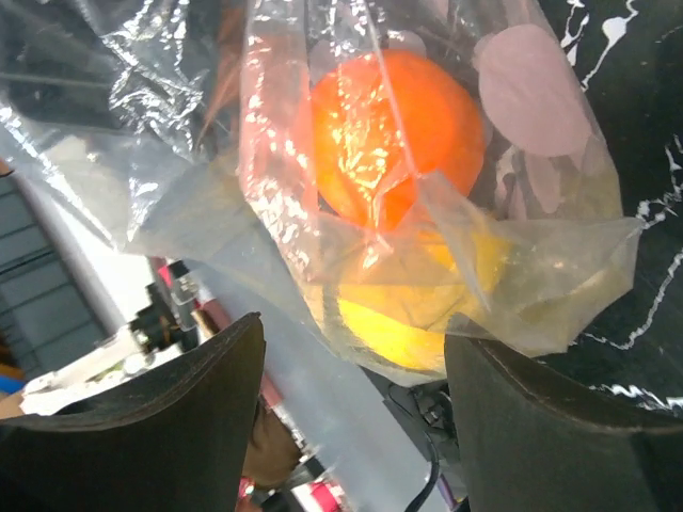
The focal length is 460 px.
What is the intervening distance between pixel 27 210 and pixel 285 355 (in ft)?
7.472

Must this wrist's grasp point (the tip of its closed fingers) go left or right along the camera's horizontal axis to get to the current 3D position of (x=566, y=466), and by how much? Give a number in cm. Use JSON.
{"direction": "right", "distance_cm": 2.7}

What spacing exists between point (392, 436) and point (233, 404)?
362 mm

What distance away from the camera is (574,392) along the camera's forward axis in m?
0.084

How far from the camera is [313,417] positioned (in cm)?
64.1

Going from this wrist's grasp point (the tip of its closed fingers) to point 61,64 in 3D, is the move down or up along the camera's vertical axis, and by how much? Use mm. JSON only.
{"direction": "up", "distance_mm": 93}

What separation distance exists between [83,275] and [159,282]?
146.2 cm

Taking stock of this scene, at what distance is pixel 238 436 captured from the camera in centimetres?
11.6

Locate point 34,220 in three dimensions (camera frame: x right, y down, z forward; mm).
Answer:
(-1496, -174, 2300)

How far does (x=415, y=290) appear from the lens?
0.117 metres

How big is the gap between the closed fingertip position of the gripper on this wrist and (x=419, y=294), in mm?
37

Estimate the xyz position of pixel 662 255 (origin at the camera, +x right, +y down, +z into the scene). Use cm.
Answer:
(11.3, 0.0, 15.8)

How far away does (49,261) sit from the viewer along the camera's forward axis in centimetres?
221.9

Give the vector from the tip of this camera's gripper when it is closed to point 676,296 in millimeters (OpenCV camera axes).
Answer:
(116, -6, 11)

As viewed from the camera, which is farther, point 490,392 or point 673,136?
point 673,136

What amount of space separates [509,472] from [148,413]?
0.064 meters

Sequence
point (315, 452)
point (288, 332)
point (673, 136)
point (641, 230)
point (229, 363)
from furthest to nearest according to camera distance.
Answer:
point (315, 452) > point (288, 332) > point (641, 230) > point (673, 136) > point (229, 363)

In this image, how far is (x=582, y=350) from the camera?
207 millimetres

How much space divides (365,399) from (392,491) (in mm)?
148

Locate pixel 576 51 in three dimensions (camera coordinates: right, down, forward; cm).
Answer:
(7.8, -6.7, 14.9)

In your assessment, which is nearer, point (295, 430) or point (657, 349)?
point (657, 349)

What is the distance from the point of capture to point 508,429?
85 millimetres

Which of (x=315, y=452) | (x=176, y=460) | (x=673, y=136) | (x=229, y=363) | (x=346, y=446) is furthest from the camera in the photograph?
(x=315, y=452)

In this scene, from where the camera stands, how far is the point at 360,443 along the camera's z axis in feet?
1.727

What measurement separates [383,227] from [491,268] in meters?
0.029

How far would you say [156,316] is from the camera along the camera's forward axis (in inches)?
41.41

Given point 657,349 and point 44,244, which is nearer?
point 657,349
